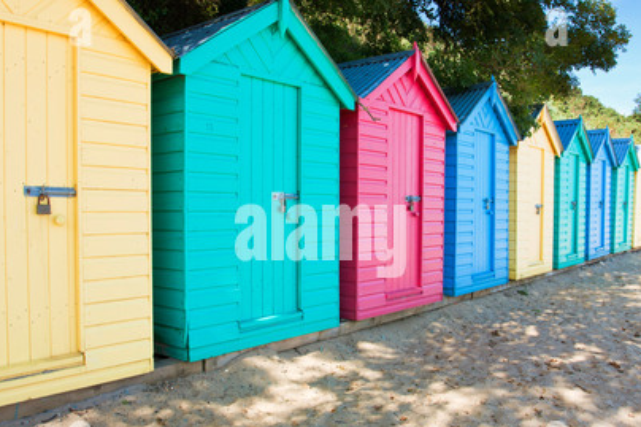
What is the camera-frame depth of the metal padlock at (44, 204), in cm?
397.1
